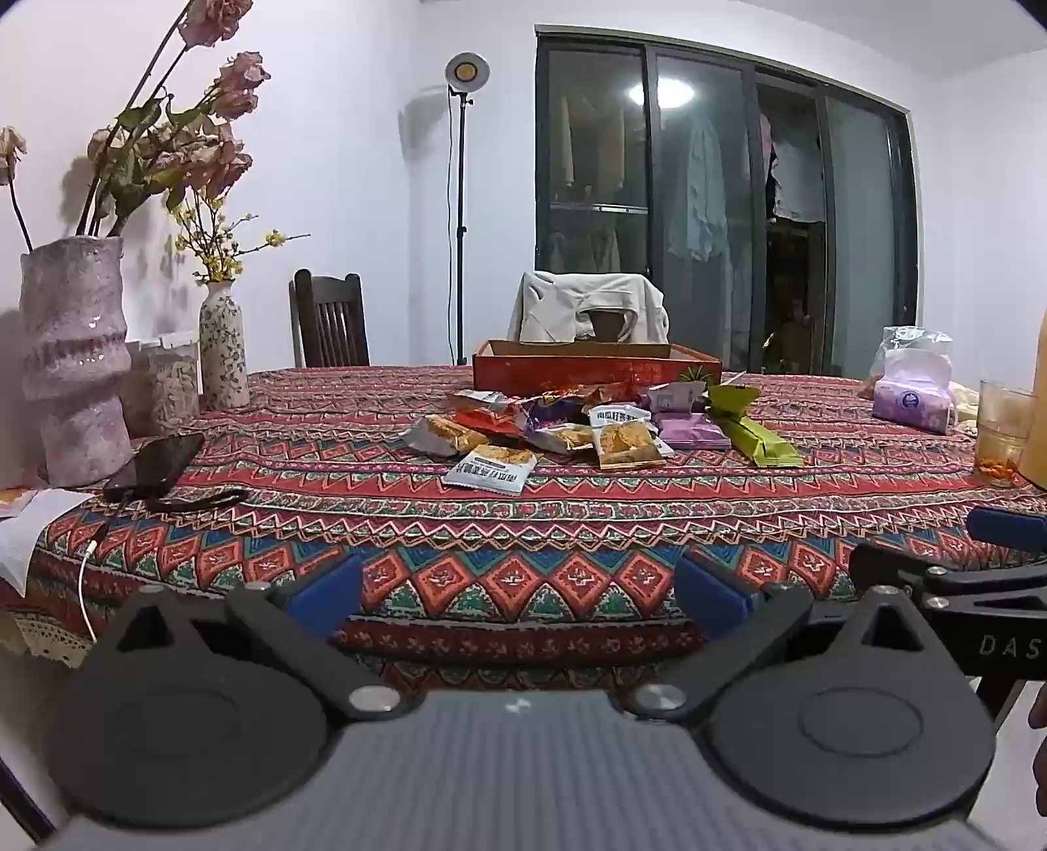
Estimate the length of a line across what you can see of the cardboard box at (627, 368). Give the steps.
Real size ≈ 32.0 cm
Endpoints: (473, 367), (722, 369)
Size in the image = √((722 - 473)² + (369 - 367)²) = 249 px
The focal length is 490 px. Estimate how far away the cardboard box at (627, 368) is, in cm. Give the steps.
Distance = focal length × real size / size in the image = 490 × 32.0 / 249 = 63.0 cm
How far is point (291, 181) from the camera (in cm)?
95.8
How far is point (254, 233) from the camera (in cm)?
84.3
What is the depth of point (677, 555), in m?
0.263
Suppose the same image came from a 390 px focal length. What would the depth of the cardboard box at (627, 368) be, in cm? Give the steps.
Distance = focal length × real size / size in the image = 390 × 32.0 / 249 = 50.1 cm
